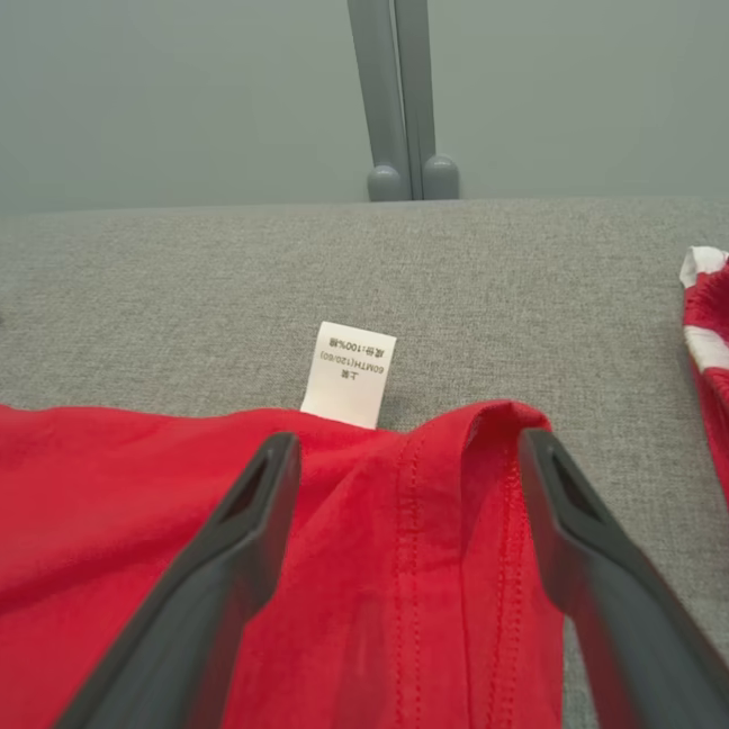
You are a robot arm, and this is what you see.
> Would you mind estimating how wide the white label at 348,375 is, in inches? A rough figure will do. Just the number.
1
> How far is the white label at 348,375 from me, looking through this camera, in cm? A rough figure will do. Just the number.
17
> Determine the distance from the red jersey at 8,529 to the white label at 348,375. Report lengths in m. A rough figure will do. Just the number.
0.11
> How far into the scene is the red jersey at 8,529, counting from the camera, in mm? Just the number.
166
